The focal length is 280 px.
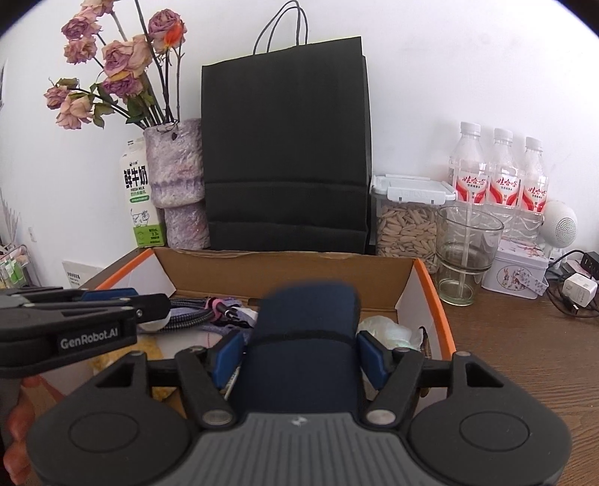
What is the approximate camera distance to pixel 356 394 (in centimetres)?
10.3

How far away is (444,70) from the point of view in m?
0.31

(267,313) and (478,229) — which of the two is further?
(478,229)

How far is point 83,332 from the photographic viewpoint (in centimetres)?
8.9

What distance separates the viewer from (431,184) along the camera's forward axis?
0.36 metres

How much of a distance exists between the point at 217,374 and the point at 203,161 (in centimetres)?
39.0

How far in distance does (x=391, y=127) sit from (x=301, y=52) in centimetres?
18.9

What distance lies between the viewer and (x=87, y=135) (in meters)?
0.56

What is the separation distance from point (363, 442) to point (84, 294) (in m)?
0.20

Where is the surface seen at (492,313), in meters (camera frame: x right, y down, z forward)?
(0.241, 0.055, 0.287)

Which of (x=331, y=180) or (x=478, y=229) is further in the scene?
(x=331, y=180)

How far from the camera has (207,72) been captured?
33.0 cm

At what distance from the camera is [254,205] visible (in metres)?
0.40

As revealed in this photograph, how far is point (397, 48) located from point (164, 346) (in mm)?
506

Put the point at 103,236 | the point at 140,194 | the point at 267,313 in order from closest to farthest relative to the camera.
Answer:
1. the point at 267,313
2. the point at 140,194
3. the point at 103,236

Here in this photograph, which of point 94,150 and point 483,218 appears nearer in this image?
point 483,218

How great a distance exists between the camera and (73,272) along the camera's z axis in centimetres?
89.5

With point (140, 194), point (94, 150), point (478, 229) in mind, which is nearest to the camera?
point (478, 229)

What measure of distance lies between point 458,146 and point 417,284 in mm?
256

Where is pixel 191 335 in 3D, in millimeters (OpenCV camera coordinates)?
(-94, 56, 222)

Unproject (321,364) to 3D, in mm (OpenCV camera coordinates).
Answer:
(8, 38, 106)

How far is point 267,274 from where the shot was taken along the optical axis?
1.028 feet

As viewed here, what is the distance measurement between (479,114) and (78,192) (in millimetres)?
1074
